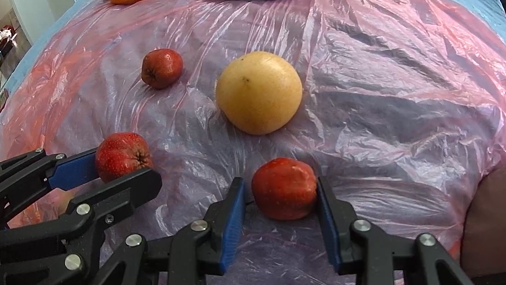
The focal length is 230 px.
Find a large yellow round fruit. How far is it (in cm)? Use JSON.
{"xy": [259, 89], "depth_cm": 11.9}
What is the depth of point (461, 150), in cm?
12.7
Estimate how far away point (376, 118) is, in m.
0.141
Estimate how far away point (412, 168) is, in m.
0.124
